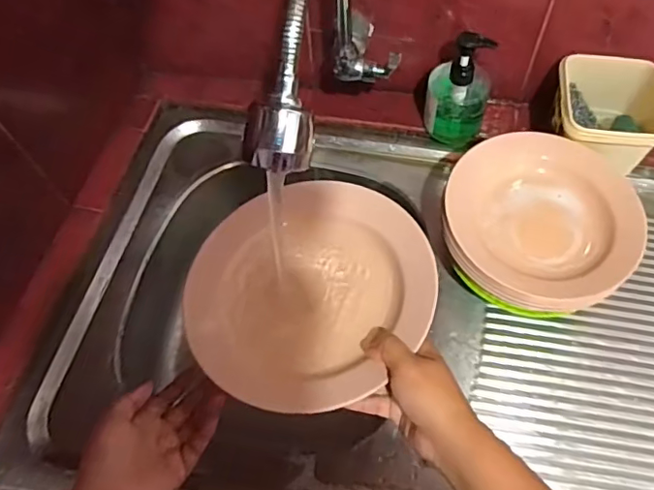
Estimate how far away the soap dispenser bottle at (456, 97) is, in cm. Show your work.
Opposite edges: (472, 31), (442, 145)
Actual size: about 15.2 cm
Size in the image = sqrt((472 - 442)^2 + (145 - 31)^2) = 118 px
Focal length: about 540 px
Distance from the camera = focal length * actual size / size in the image = 540 * 15.2 / 118 = 69.6 cm
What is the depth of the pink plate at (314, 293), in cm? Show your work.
Opposite edges: (181, 298), (437, 298)
Actual size: about 23.4 cm
Size in the image = 437 - 181 = 256 px
Distance from the camera = focal length * actual size / size in the image = 540 * 23.4 / 256 = 49.4 cm
